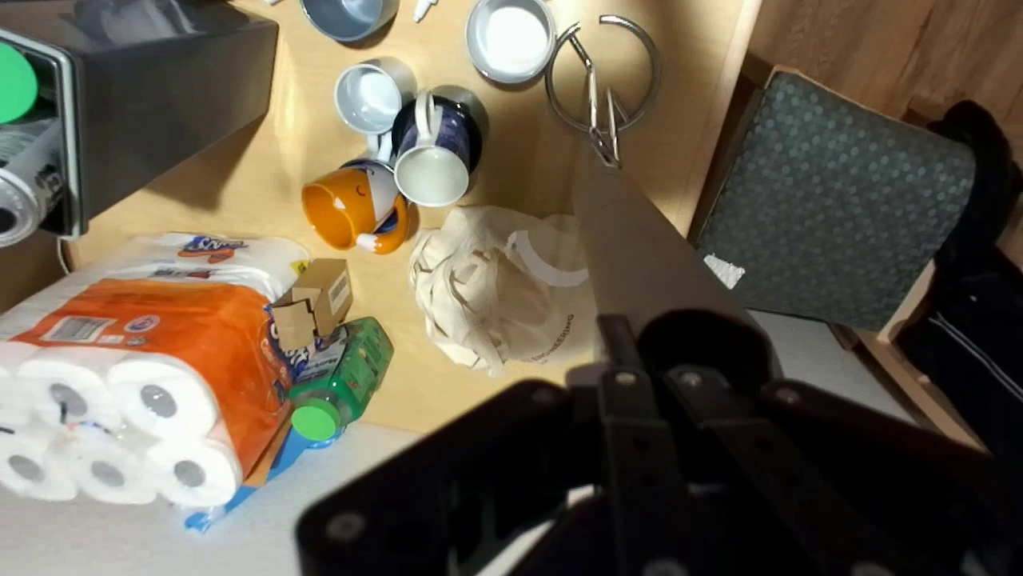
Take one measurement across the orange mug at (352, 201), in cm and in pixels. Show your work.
Actual span ≈ 10.0 cm
Edges: (339, 168), (373, 251)
Span in pixels = √((373 − 339)² + (251 − 168)²) = 90 px
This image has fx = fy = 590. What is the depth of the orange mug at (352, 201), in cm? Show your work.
Distance = focal length × actual span ÷ span in pixels = 590 × 10.0 ÷ 90 = 65.6 cm
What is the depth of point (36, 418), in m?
0.649
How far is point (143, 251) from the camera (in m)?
0.812
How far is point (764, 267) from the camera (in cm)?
112.7
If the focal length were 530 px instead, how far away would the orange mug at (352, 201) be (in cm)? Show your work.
Distance = focal length × actual span ÷ span in pixels = 530 × 10.0 ÷ 90 = 58.9 cm
